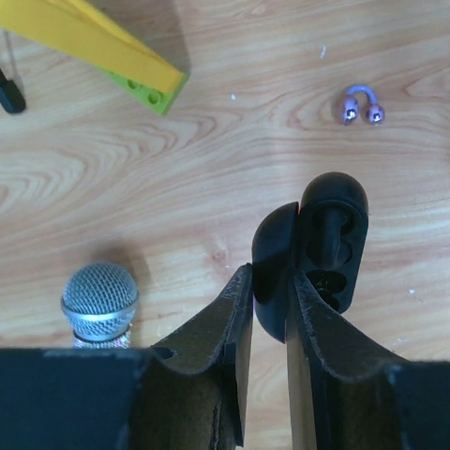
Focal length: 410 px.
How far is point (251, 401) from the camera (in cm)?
33.0
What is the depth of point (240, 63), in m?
0.263
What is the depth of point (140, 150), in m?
0.285
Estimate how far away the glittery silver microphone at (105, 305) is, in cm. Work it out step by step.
Physical size ~ 4.9 cm
Edge pixels: (61, 305), (137, 305)
Size in pixels = 137 - 61 = 76 px
Depth = focal length * physical size / size in pixels = 410 * 4.9 / 76 = 26.4 cm
